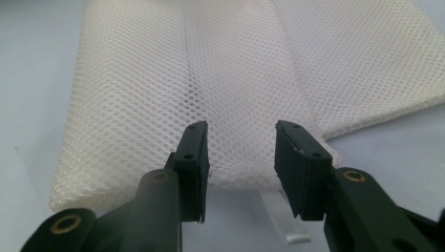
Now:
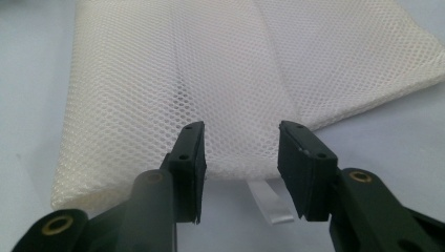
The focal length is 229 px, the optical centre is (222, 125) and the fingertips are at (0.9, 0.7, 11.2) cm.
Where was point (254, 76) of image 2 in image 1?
[268, 76]
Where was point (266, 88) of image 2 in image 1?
[281, 90]
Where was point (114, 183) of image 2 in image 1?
[120, 186]
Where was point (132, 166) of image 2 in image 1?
[139, 169]
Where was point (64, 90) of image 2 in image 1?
[69, 82]
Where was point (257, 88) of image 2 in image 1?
[271, 90]
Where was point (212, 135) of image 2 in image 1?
[224, 139]
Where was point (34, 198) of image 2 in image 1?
[31, 195]
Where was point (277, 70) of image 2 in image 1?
[293, 72]
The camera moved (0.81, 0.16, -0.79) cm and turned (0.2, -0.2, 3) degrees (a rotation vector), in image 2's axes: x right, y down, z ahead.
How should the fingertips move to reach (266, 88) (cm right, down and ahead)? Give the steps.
Match in image 1: (281, 90)
Lens distortion: small
Corrected for the turn = (281, 90) rotated by (-0.2, 0.2, -3) degrees = (280, 88)
Shift in x = 280 - 266 = 14 px
Pixels from centre = 280 - 222 = 58 px
Depth = (focal length * move right - pixels from centre * move ahead) / shift = (229 * 0.81 - 58 * (-0.79)) / 14 = (185.49 - (-45.82)) / 14 = 231.31 / 14 = 16.5 cm
Right of the camera = (x - centre x) * depth / focal length = (266 - 222) * 16.5 / 229 = 3.2 cm
Down from the camera = (y - centre y) * depth / focal length = (88 - 125) * 16.5 / 229 = -2.7 cm
From the fingertips = (right, down, depth) - fingertips = (3.2, -2.7, 16.5) - (0.9, 0.7, 11.2) = (2.3, -3.4, 5.3) cm
Between the fingers? no
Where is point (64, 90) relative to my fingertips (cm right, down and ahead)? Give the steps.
Match in image 1: (69, 82)
Lens distortion: small
Corrected for the turn = (69, 82) rotated by (-0.2, 0.2, -3) degrees = (68, 91)
Shift in x = 68 - 64 = 4 px, too small to triangulate
Depth by eye: about 19.0 cm
Right of the camera = (x - centre x) * depth / focal length = (64 - 222) * 19.0 / 229 = -13.1 cm
Down from the camera = (y - centre y) * depth / focal length = (90 - 125) * 19.0 / 229 = -2.9 cm
From the fingertips = (right, down, depth) - fingertips = (-13.1, -2.9, 19.0) - (0.9, 0.7, 11.2) = (-14.0, -3.6, 7.8) cm
Between the fingers? no
